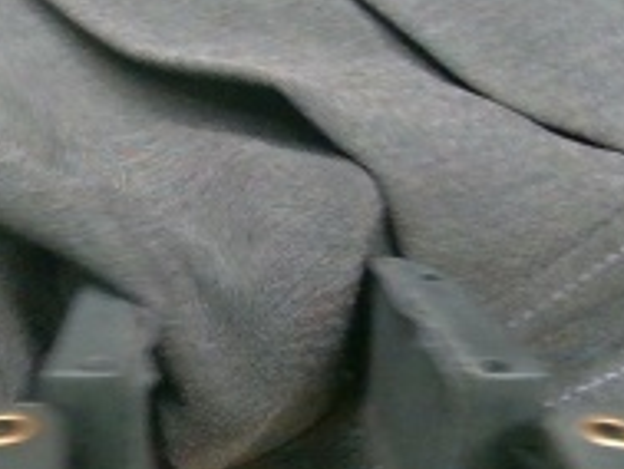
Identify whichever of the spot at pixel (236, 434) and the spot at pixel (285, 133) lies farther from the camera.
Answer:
The spot at pixel (285, 133)
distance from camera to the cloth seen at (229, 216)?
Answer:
10.2 cm
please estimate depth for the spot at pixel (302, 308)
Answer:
9.9 cm
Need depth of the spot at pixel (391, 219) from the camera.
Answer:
10.9 cm
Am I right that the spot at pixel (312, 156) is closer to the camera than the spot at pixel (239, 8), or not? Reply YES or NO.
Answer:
YES
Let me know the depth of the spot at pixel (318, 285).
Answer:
10.0 cm
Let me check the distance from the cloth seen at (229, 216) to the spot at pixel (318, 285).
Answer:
1.6 cm
